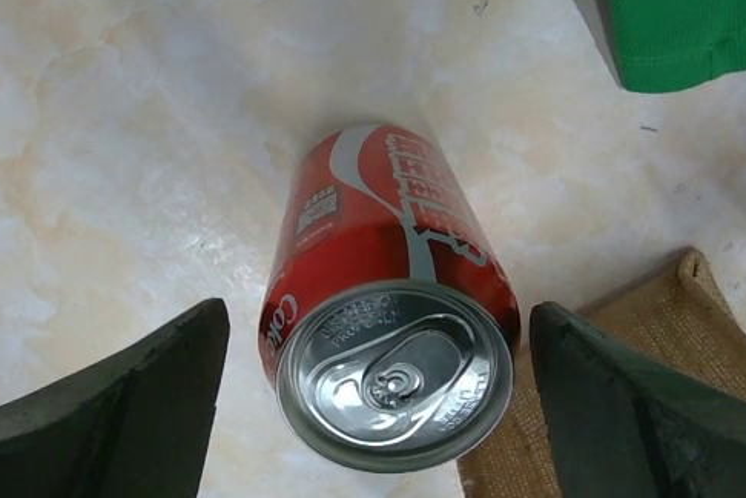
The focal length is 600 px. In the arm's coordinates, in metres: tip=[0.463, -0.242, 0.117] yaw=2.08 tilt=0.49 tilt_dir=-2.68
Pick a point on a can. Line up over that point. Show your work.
Can: pixel (392, 317)
Where the gripper would land: (380, 318)
Offset right in the picture: about 0.002 m
Offset up in the picture: about 0.010 m
Picture right, in the arm's axes = (cos(yaw), sin(yaw)) = (cos(2.08), sin(2.08)) = (-0.487, 0.873)
Picture up, in the arm's axes = (-sin(yaw), cos(yaw)) = (-0.873, -0.487)
Move = offset right * picture right + offset up * picture up = 0.002 * (-0.487, 0.873) + 0.010 * (-0.873, -0.487) = (-0.010, -0.003) m
New position = tip + move = (0.463, -0.242) + (-0.010, -0.003) = (0.453, -0.245) m
Length of the move = sqrt((-0.010)^2 + (-0.003)^2) = 0.010 m
Already lined up (within 0.02 m)? 0.010 < 0.02, so yes
